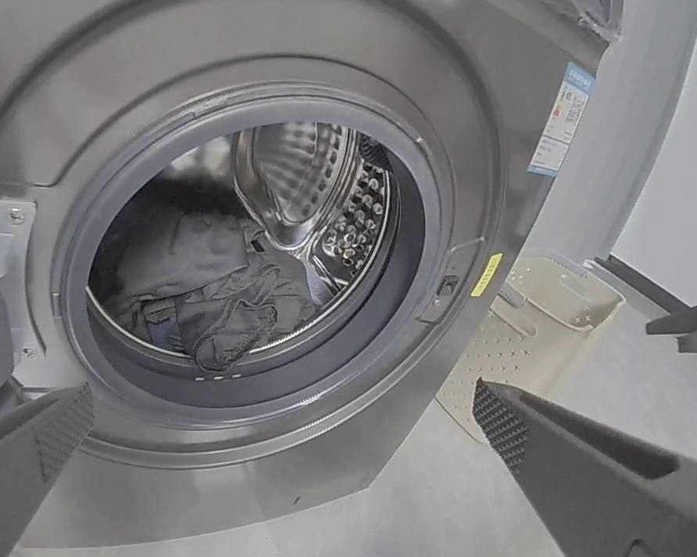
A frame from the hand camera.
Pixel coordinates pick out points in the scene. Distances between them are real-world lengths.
**Between the spot at pixel <128, 464> and the spot at pixel <469, 231>, what's the distance?**
About 40.6 cm

**How much distance separates the camera from the spot at pixel <66, 179>?**
About 18.9 cm

**Which is closer to the camera if you compare the spot at pixel <23, 325> and the spot at pixel <128, 464>?**
The spot at pixel <23, 325>

**Could you estimate how far the spot at pixel <136, 312> is from the camera?**
About 41.9 cm

